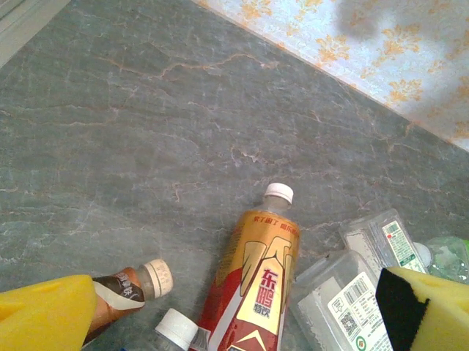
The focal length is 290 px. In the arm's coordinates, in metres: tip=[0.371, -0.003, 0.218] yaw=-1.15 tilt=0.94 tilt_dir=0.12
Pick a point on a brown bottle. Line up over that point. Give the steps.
Brown bottle: pixel (121, 289)
Going straight down, the gripper lands at: (158, 298)
Error right in the image ≈ -0.032 m
Error up in the image ≈ 0.007 m
Image right, in the arm's axes = (cos(yaw), sin(yaw)) = (cos(-1.15), sin(-1.15)) = (0.408, -0.913)
Image up, in the arm's axes = (-sin(yaw), cos(yaw)) = (0.913, 0.408)
Move = error right × image right + error up × image up = -0.032 × (0.408, -0.913) + 0.007 × (0.913, 0.408) = (-0.007, 0.032) m
New position = tip + move = (0.371, -0.003) + (-0.007, 0.032) = (0.364, 0.029) m
Distance to move = √((-0.007)² + 0.032²) = 0.033 m
Lined up to begin with (within 0.02 m)? 0.033 ≥ 0.02, so no
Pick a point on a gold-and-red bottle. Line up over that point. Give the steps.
Gold-and-red bottle: pixel (256, 278)
Going straight down, the gripper lands at: (158, 298)
Error right in the image ≈ 0.075 m
Error up in the image ≈ 0.016 m
Image right, in the arm's axes = (cos(yaw), sin(yaw)) = (cos(-1.15), sin(-1.15)) = (0.408, -0.913)
Image up, in the arm's axes = (-sin(yaw), cos(yaw)) = (0.913, 0.408)
Move = error right × image right + error up × image up = 0.075 × (0.408, -0.913) + 0.016 × (0.913, 0.408) = (0.045, -0.062) m
New position = tip + move = (0.371, -0.003) + (0.045, -0.062) = (0.416, -0.065) m
Distance to move = √(0.045² + (-0.062)²) = 0.077 m
Lined up to begin with (within 0.02 m)? 0.077 ≥ 0.02, so no
